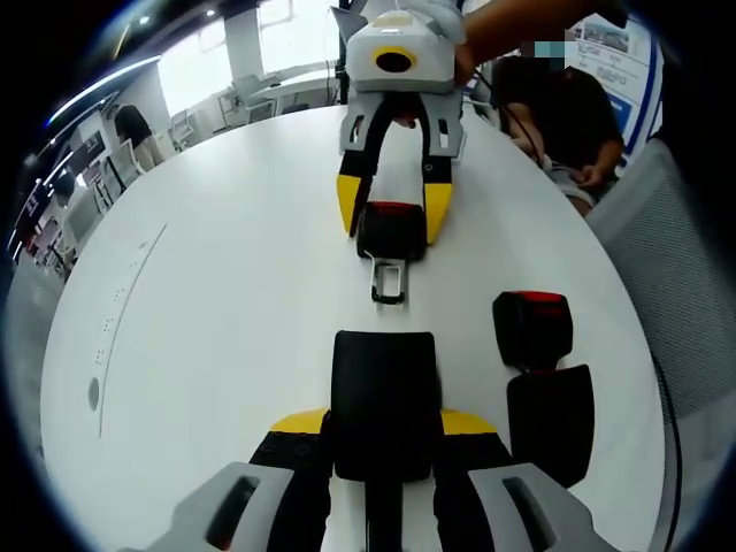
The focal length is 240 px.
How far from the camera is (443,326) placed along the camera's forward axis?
148 mm

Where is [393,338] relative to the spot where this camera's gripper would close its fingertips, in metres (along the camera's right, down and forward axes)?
(0.003, -0.039, -0.006)

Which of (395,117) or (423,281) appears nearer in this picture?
(423,281)

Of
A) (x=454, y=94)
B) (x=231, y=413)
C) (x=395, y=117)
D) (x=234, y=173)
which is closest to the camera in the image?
(x=231, y=413)

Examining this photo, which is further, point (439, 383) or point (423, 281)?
point (423, 281)

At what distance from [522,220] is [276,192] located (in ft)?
0.86

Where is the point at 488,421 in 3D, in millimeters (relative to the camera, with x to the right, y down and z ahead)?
(61, 71, 114)

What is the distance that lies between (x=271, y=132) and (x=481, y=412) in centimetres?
54.0

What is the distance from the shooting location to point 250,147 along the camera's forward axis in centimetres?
33.8

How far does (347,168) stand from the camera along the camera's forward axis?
0.17 m

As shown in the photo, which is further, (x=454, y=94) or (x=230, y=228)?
(x=230, y=228)

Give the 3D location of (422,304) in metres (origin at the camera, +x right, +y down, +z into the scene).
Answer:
(0.028, 0.006, 0.156)

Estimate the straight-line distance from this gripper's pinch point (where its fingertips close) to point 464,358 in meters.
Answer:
0.06

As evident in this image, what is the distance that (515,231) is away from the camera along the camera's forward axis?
19.6 centimetres

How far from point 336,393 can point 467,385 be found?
7.5 cm

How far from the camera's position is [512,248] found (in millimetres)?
184

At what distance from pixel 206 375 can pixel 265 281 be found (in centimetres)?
8.3

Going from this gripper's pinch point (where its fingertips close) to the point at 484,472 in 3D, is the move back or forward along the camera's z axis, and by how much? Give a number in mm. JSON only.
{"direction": "back", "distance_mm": 62}

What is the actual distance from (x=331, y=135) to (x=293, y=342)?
1.132 feet

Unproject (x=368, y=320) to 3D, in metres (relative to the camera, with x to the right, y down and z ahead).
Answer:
(-0.007, 0.016, 0.151)

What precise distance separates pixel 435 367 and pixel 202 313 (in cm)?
17.1

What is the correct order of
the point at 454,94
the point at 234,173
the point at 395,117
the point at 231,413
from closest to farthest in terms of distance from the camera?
the point at 231,413
the point at 454,94
the point at 395,117
the point at 234,173

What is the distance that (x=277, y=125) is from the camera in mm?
402

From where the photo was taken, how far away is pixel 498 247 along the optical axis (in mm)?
185

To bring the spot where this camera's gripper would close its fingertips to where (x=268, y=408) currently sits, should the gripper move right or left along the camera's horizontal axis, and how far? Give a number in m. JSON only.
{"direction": "left", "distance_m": 0.068}

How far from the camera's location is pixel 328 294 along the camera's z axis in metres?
0.16

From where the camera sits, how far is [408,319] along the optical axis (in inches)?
5.94
